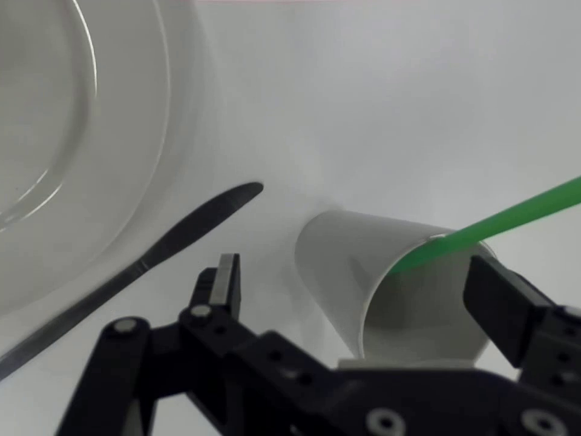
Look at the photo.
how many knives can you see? There is one knife.
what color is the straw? The straw is green.
Find the distance between the cup at (344, 258) and the camera. Answer in a sentence. The cup at (344, 258) lies at roughly 22.3 centimetres from the camera.
Assess if the point at (105, 287) is at a larger distance from the camera than the point at (9, 287). Yes
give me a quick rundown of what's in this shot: A black gripper is over a white surface with a plate, a dark knife and a light-colored cup lying on its side with a straw in it.
Tell me if the knife at (118, 283) is farther away than the straw at (523, 212). Yes
depth from camera for the point at (109, 265)
Answer in a sentence. From where the picture was taken, the point at (109, 265) is about 24.5 centimetres away.
